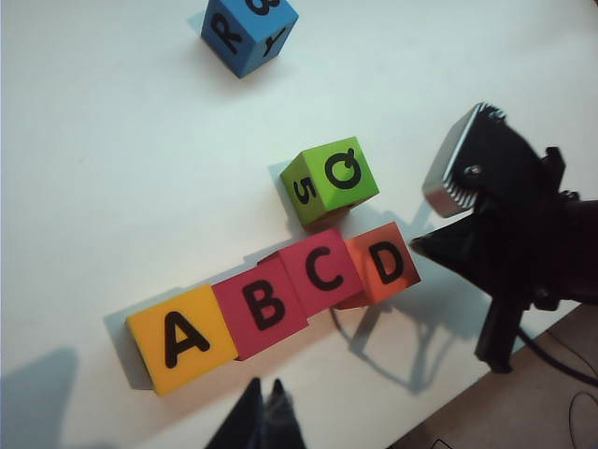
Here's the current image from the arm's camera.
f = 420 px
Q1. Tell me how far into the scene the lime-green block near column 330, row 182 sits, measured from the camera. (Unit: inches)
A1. About 12.5 in.

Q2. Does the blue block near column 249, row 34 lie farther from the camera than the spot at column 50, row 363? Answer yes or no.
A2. Yes.

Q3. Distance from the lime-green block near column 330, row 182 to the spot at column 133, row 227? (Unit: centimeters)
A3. About 14.6 cm.

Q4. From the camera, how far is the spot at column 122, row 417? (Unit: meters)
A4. About 0.273 m.

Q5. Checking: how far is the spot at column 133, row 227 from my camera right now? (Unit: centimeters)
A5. About 30.3 cm.

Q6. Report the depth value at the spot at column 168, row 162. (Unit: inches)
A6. About 12.8 in.

